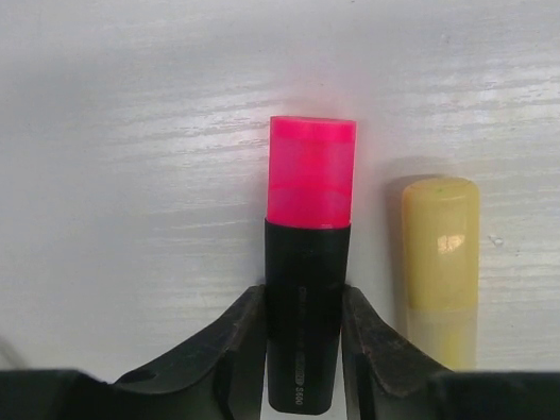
Input: Find the pink cap. Give the pixel, then the depth in cm.
Output: (311,170), 12.0 cm
